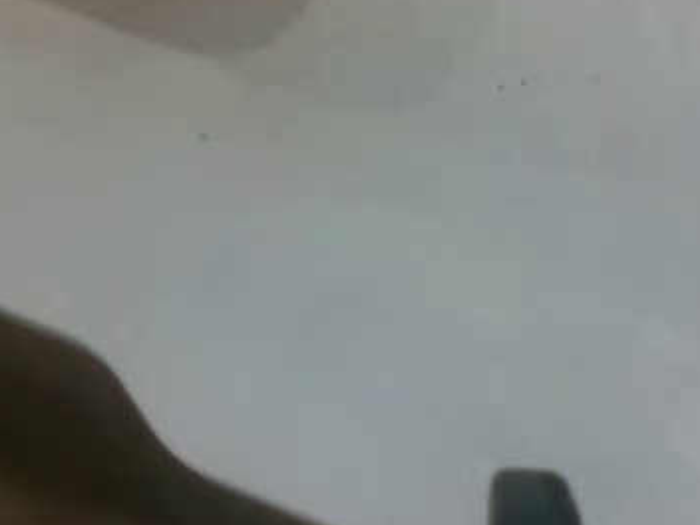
Operator: Is the spot at pixel [366, 450] located more distant from the camera compared to the spot at pixel [8, 472]? Reply YES or NO.
Robot: NO
Operator: Find the depth of the spot at pixel [384, 436]. Round it.
Robot: Depth: 40 centimeters.
Operator: the camera and the spot at pixel [174, 307] less than 100 centimeters apart? Reply YES or NO.
Robot: YES
Operator: Can you measure the spot at pixel [366, 450] to the spot at pixel [673, 408]? Round it.
Robot: Straight line: 10 centimeters.
Operator: please estimate depth for the spot at pixel [673, 408]
Round it.
Robot: That's 41 centimeters.
